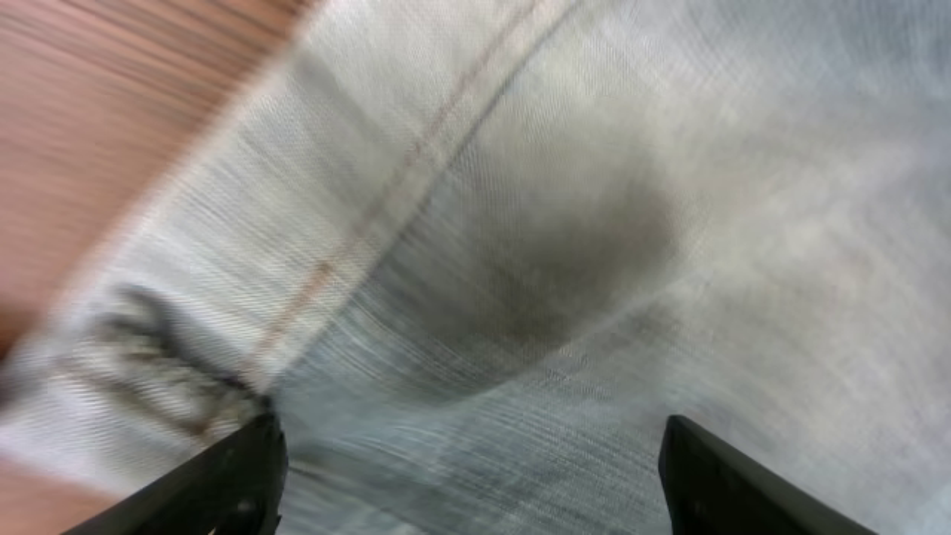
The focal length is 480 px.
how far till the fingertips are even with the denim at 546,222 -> 35 mm forward.
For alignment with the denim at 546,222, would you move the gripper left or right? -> Right!
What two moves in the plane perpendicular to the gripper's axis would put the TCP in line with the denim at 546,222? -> 17 mm right, 32 mm up.
